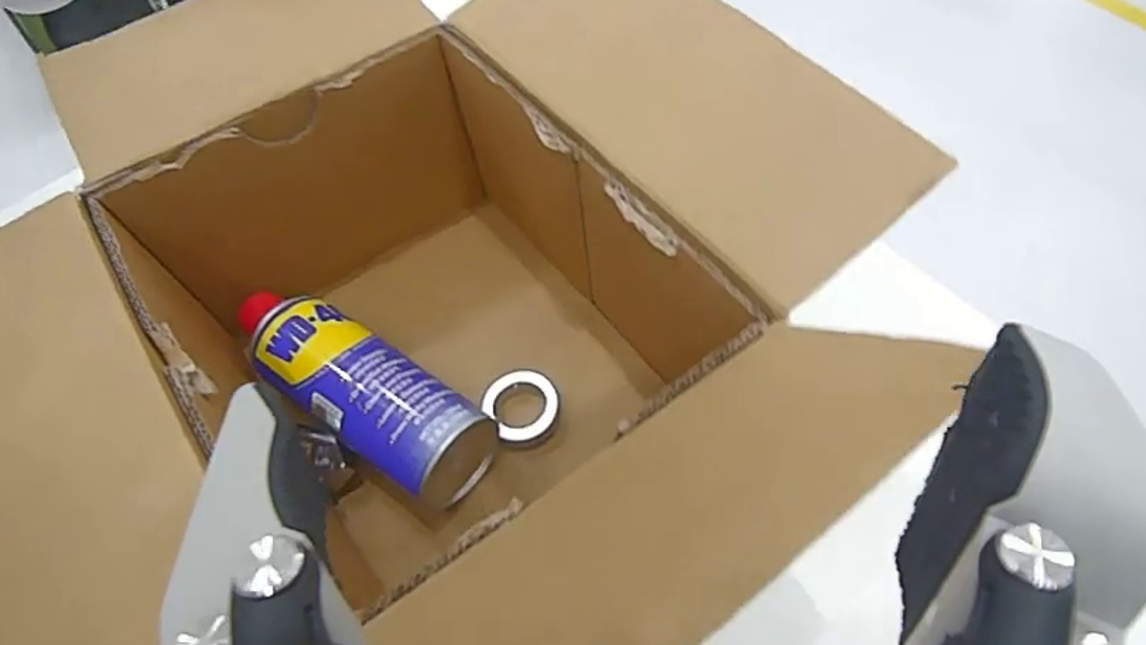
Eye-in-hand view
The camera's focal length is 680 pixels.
I'm curious how wide the spray can at x=380, y=403 is. A rough figure will do. About 6 centimeters.
need distance the box at x=595, y=181 to the spray can at x=380, y=403
A rough figure will do. Around 18 centimeters.
